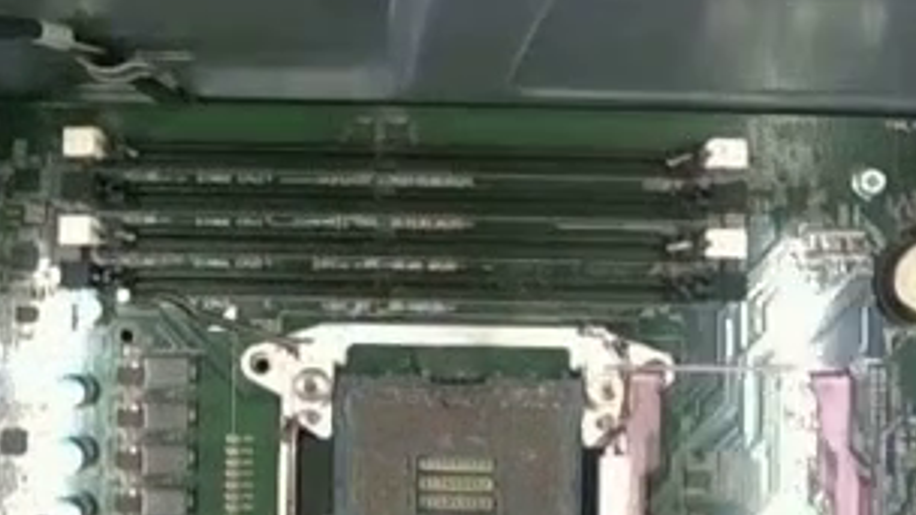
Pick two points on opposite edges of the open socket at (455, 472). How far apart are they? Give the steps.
Actual size: about 8.8 cm
Endpoints: (278, 469), (648, 476)
Size in the image = sqrt((648 - 278)^2 + (476 - 469)^2) = 370 px
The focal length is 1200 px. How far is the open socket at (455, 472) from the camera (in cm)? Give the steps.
Depth = focal length * actual size / size in the image = 1200 * 8.8 / 370 = 28.5 cm
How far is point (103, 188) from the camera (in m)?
0.277
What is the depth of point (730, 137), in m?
0.290
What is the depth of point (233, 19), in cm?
23.4
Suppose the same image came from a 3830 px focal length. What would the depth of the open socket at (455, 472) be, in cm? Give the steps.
Depth = focal length * actual size / size in the image = 3830 * 8.8 / 370 = 91.1 cm
